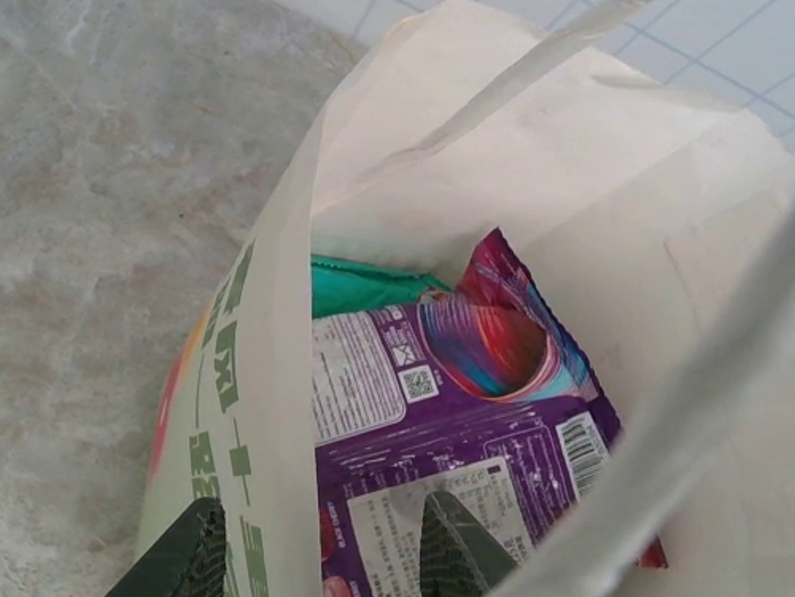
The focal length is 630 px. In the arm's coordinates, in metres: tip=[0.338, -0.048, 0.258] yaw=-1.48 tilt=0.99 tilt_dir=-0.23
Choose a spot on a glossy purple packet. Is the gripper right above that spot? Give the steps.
Glossy purple packet: at (477, 452)
Going straight down, the gripper lands at: (311, 529)
Gap right in the picture ≈ 0.104 m
Gap up in the picture ≈ 0.038 m
Picture right, in the arm's axes = (cos(yaw), sin(yaw)) = (cos(-1.48), sin(-1.48)) = (0.091, -0.996)
Picture up, in the arm's axes = (-sin(yaw), cos(yaw)) = (0.996, 0.091)
Move = gap right * picture right + gap up * picture up = 0.104 * (0.091, -0.996) + 0.038 * (0.996, 0.091) = (0.047, -0.100) m
Goal = tip + move = (0.338, -0.048) + (0.047, -0.100) = (0.385, -0.148) m
Distance to move = sqrt(0.047^2 + (-0.100)^2) = 0.110 m
Lined up (within 0.02 m)? 0.110 >= 0.02, so no
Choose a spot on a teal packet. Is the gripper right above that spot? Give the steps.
Teal packet: at (364, 285)
Going straight down, the gripper lands at: (311, 529)
Gap right in the picture ≈ 0.081 m
Gap up in the picture ≈ 0.117 m
Picture right, in the arm's axes = (cos(yaw), sin(yaw)) = (cos(-1.48), sin(-1.48)) = (0.091, -0.996)
Picture up, in the arm's axes = (-sin(yaw), cos(yaw)) = (0.996, 0.091)
Move = gap right * picture right + gap up * picture up = 0.081 * (0.091, -0.996) + 0.117 * (0.996, 0.091) = (0.124, -0.070) m
Goal = tip + move = (0.338, -0.048) + (0.124, -0.070) = (0.462, -0.118) m
Distance to move = sqrt(0.124^2 + (-0.070)^2) = 0.142 m
Lined up (within 0.02 m)? 0.142 >= 0.02, so no
